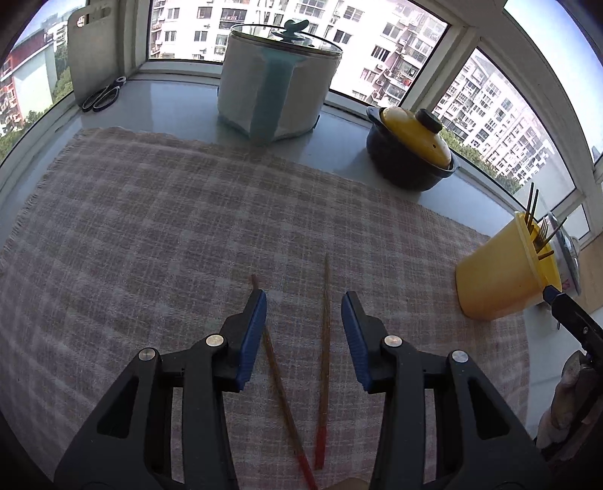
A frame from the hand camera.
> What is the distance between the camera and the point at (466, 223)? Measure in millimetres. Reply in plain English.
Seen from the camera, the point at (466, 223) lies at a depth of 387 mm.
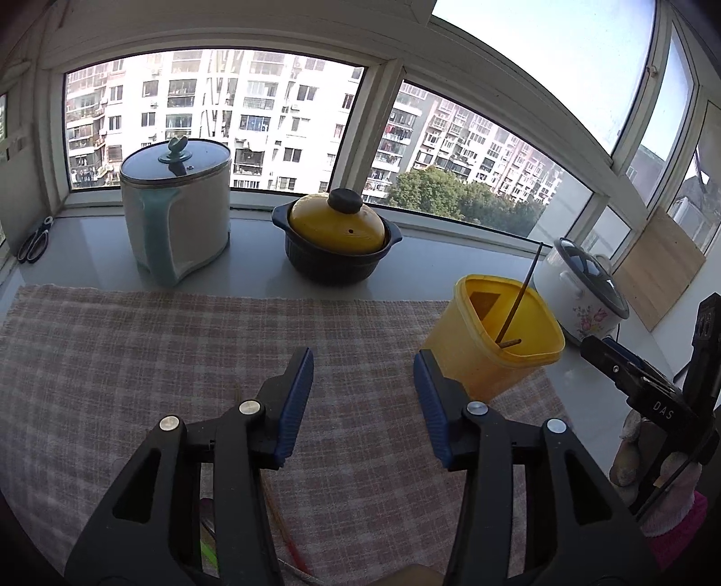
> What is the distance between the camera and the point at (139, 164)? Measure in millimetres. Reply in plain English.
Seen from the camera, the point at (139, 164) lies at a depth of 250 mm.
